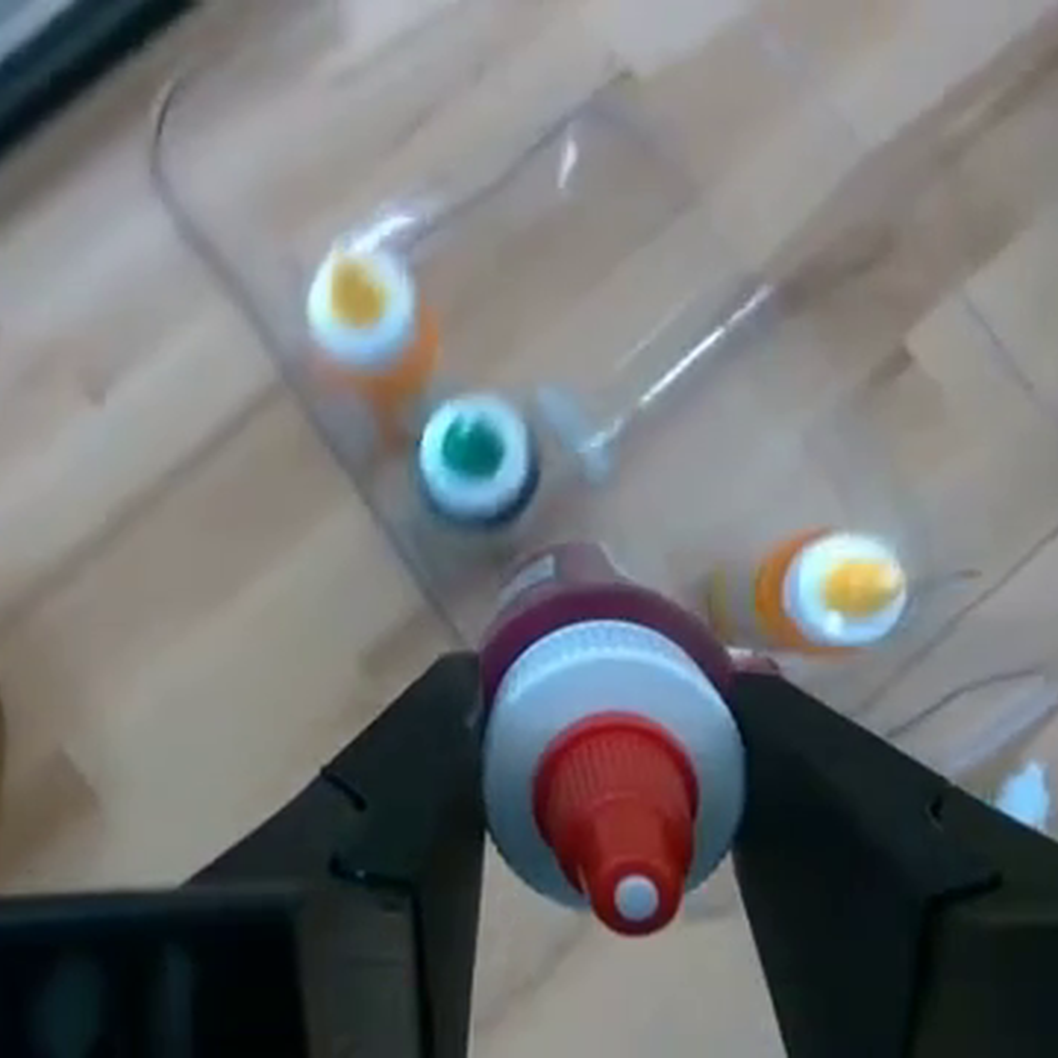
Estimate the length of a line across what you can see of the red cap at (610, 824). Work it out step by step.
Real size ≈ 1.4 cm
Edge pixels: (539, 824), (692, 824)
Apparent size = 692 − 539 = 153 px
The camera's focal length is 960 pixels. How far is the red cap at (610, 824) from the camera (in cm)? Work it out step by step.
Depth = focal length × real size ÷ apparent size = 960 × 1.4 ÷ 153 = 8.8 cm
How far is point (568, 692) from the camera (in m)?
0.10
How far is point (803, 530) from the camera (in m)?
0.34
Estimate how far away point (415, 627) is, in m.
0.34
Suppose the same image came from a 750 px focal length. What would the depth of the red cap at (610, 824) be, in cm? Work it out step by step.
Depth = focal length × real size ÷ apparent size = 750 × 1.4 ÷ 153 = 6.9 cm
